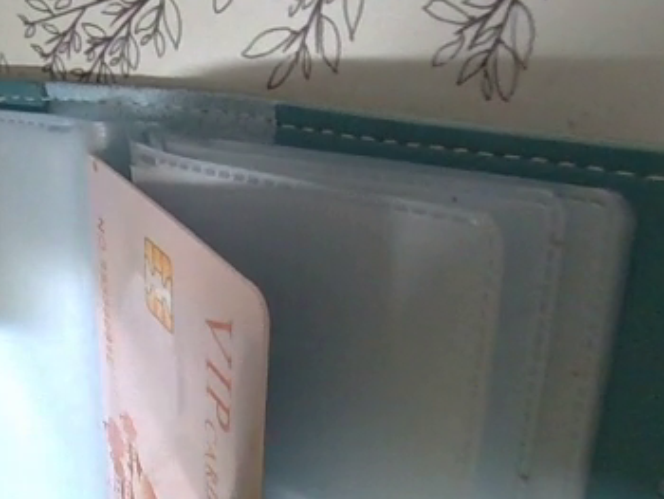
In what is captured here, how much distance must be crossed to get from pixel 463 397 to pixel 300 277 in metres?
0.029

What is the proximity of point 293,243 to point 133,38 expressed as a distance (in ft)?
0.131

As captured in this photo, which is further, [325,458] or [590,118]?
[325,458]

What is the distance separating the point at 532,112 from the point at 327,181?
1.09 inches

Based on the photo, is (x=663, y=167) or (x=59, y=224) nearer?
(x=663, y=167)

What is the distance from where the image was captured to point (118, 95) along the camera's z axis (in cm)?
11.3

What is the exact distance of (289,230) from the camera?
0.354 feet

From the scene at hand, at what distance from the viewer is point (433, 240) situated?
10.2 cm

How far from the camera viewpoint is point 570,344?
0.333ft

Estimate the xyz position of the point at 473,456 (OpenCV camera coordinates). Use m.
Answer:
(0.020, 0.030, 0.111)

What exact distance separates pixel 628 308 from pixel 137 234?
0.217 feet

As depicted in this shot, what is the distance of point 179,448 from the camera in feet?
0.344

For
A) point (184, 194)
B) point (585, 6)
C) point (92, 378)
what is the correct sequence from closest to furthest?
point (585, 6) → point (184, 194) → point (92, 378)

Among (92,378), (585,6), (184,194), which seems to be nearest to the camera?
(585,6)

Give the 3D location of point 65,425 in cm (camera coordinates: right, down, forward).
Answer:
(-5.3, 3.5, 14.1)

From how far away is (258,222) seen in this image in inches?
4.29

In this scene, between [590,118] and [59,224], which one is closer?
[590,118]

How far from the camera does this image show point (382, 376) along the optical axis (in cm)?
11.1

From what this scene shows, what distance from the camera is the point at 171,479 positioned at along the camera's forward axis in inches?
4.32

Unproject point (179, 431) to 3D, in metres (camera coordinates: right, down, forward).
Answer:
(-0.022, 0.026, 0.104)

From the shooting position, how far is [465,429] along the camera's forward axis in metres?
0.110

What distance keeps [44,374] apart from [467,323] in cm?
8.2
